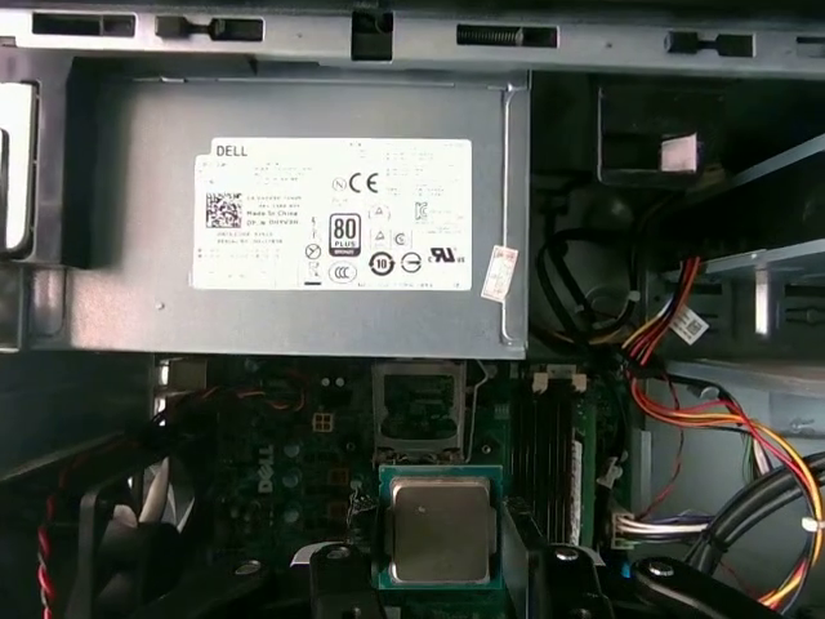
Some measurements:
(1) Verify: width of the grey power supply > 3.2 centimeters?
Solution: Yes
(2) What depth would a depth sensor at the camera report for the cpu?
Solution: 15.2 centimeters
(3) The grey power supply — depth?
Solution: 14.2 centimeters
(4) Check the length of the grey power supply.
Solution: 12.1 centimeters
